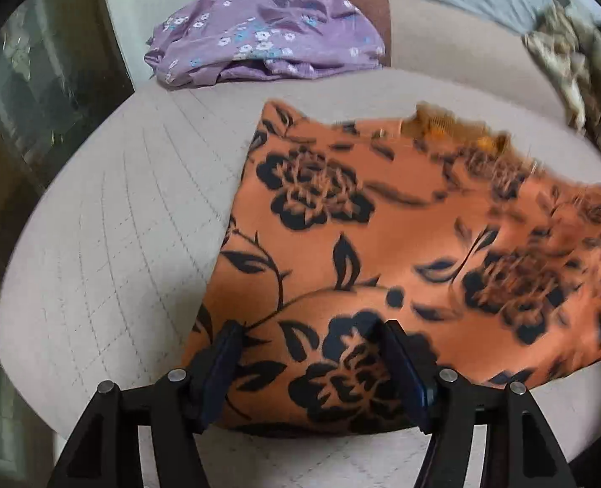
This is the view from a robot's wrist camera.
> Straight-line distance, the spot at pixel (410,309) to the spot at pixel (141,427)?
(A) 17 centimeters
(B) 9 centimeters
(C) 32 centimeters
(A) 17 centimeters
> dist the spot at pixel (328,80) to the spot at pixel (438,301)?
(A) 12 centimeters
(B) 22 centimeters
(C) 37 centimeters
(C) 37 centimeters
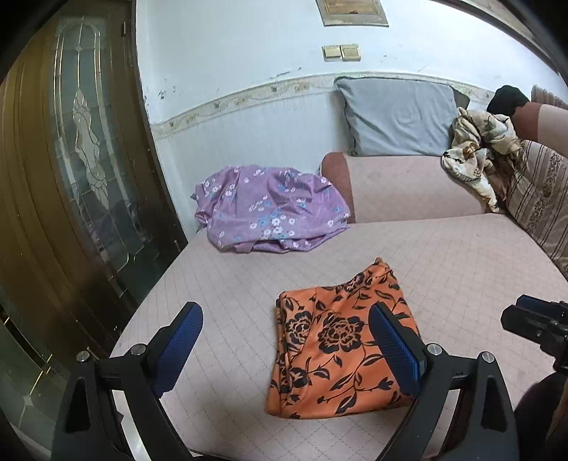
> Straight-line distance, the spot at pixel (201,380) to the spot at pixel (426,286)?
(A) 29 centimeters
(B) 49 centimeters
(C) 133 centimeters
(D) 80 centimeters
(B) 49 centimeters
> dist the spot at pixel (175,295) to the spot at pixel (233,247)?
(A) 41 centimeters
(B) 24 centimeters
(B) 24 centimeters
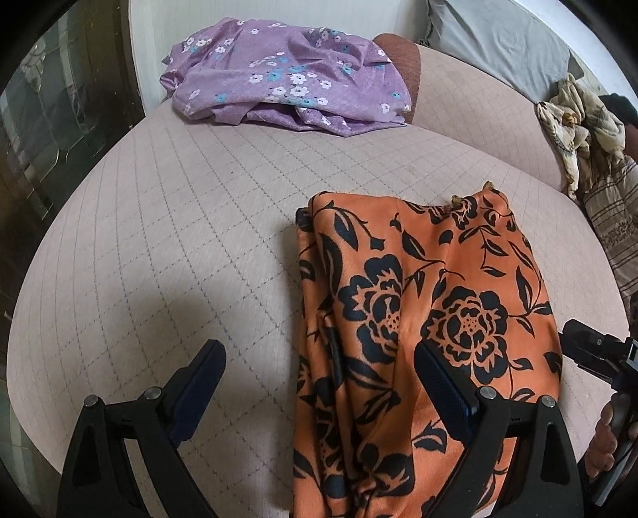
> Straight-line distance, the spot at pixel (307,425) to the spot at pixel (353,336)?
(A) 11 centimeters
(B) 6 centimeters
(B) 6 centimeters
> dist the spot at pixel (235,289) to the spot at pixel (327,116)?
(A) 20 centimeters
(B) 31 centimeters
(B) 31 centimeters
